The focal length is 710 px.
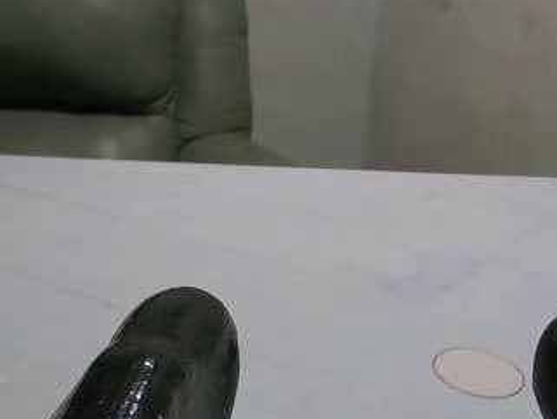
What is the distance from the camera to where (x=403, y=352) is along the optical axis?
0.406 metres

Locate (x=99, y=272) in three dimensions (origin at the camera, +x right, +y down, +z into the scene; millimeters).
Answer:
(-117, 42, 481)

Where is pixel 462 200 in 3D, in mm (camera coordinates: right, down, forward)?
(210, -10, 799)

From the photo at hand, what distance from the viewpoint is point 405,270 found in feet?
1.730

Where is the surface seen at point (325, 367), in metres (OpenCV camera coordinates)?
(0.026, 0.086, 0.383)

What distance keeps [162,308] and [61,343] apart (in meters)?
0.317

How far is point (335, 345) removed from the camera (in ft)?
1.338

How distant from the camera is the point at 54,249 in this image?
515mm

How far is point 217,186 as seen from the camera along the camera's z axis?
2.543ft

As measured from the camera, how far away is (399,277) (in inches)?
20.29

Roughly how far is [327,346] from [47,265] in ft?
0.664

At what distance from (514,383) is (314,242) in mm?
230

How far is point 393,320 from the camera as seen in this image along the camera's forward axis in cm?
44.4

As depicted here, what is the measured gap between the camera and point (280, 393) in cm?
35.5

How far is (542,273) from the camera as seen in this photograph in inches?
21.53
